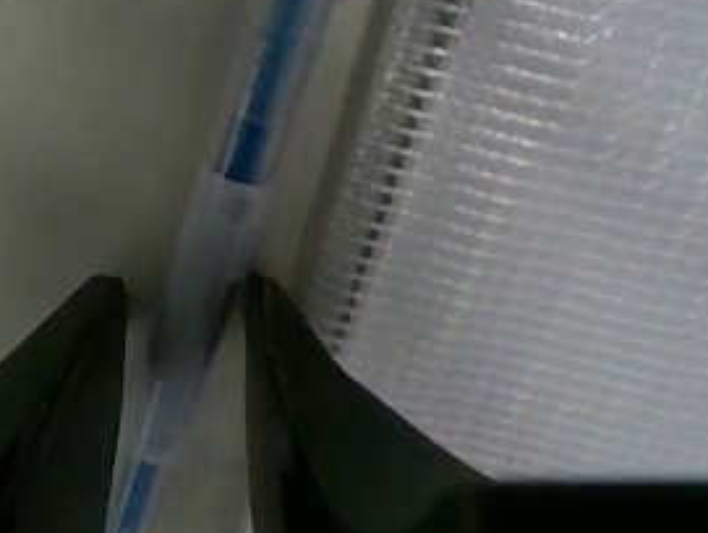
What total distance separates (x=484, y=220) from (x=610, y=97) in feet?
0.076

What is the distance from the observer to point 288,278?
147 mm

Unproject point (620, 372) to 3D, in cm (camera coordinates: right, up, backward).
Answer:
(3.9, -1.5, -15.9)

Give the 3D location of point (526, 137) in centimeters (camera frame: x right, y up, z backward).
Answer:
(2.2, 1.7, -13.8)

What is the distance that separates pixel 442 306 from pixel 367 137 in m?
0.029

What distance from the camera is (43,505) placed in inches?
3.56

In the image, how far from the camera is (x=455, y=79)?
13.3 centimetres

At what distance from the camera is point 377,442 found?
89mm

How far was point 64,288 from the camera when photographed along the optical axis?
0.146 m

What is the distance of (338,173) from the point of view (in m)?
0.139

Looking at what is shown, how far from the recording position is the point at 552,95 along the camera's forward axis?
0.135 metres

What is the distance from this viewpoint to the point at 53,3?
12.5 centimetres

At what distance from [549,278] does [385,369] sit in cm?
2.7

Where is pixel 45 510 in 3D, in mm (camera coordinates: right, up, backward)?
(-28, -22, -92)

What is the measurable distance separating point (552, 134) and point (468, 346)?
3.5 centimetres

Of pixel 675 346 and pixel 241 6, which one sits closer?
pixel 241 6

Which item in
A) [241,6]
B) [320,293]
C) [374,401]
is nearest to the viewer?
[374,401]

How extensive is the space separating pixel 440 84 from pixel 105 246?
52mm

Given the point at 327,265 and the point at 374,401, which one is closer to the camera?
the point at 374,401

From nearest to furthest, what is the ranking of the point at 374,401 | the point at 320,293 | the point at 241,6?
the point at 374,401 → the point at 241,6 → the point at 320,293

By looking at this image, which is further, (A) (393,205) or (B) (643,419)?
(B) (643,419)

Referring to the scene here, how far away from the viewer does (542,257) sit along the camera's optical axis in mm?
148
